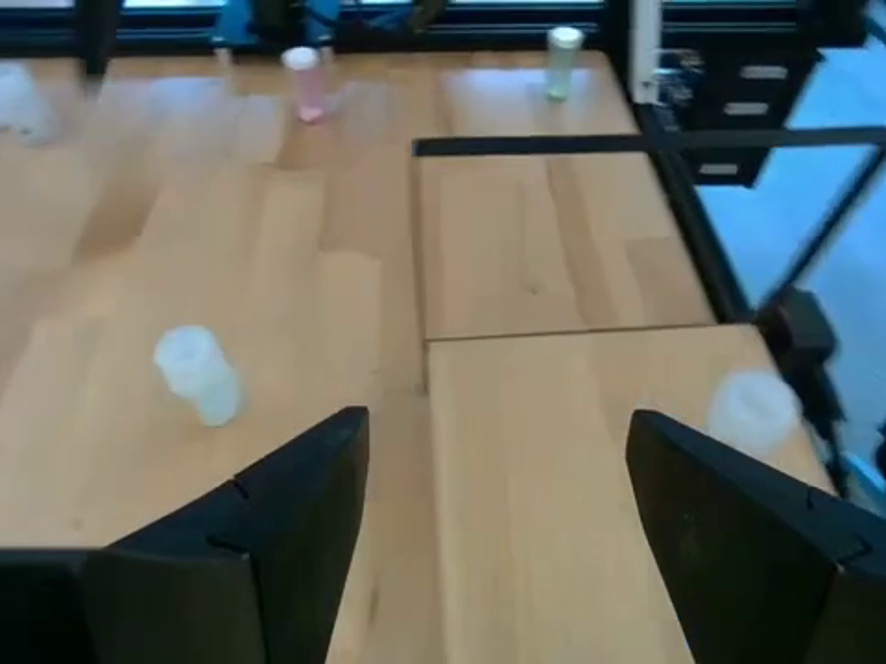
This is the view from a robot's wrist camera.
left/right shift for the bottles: left 14.8 centimeters
